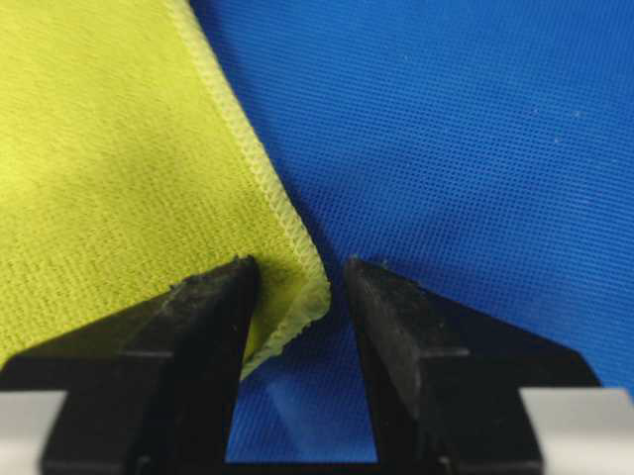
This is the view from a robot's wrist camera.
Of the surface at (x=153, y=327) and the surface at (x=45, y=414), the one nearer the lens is the surface at (x=45, y=414).
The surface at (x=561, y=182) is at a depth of 16.6 centimetres.
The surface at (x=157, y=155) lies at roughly 16.0 centimetres from the camera.
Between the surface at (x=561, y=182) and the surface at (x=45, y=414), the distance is 13.6 centimetres.
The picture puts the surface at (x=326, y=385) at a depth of 15.8 centimetres.
